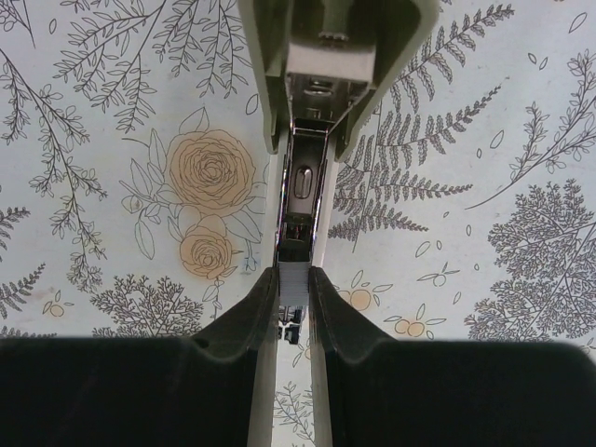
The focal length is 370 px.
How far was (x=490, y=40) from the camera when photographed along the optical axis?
14.7cm

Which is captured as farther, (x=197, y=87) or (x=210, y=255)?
(x=210, y=255)

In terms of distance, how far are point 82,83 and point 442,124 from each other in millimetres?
155

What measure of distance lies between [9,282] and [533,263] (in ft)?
0.881

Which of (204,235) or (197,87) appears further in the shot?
(204,235)

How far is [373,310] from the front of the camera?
0.635 feet

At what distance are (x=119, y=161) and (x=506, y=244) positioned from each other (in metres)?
0.188

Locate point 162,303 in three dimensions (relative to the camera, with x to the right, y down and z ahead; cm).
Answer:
(-7.2, 4.0, 19.2)

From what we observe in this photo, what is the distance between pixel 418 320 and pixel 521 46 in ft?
0.445

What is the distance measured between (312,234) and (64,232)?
0.412 feet

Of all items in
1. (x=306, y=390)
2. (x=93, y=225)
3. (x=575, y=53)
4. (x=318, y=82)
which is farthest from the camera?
(x=306, y=390)

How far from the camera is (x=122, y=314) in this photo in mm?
195

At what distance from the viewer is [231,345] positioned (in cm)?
7.1

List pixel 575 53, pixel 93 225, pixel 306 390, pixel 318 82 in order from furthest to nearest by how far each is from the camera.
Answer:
pixel 306 390, pixel 93 225, pixel 575 53, pixel 318 82

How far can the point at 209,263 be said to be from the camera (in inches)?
7.22

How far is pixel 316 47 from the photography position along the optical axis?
7.3 centimetres

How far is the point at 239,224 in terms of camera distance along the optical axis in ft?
0.577

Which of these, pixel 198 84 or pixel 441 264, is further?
pixel 441 264

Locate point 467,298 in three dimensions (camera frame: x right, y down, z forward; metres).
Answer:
(0.089, 0.037, 0.191)

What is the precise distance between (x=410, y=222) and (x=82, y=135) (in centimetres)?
15.5

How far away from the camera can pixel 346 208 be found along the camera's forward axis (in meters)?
0.173

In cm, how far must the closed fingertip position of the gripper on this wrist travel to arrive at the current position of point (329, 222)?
3.6

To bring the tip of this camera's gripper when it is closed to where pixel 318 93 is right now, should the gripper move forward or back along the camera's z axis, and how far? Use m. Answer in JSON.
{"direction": "back", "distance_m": 0.061}

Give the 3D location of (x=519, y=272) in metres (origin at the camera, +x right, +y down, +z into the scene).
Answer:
(0.113, 0.023, 0.185)

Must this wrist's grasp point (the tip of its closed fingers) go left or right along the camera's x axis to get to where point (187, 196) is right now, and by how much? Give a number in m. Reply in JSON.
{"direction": "left", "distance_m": 0.050}

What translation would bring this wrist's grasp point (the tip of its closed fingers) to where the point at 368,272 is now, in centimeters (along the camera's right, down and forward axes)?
(3.7, 0.4, 3.6)

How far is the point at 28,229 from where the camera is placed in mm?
177
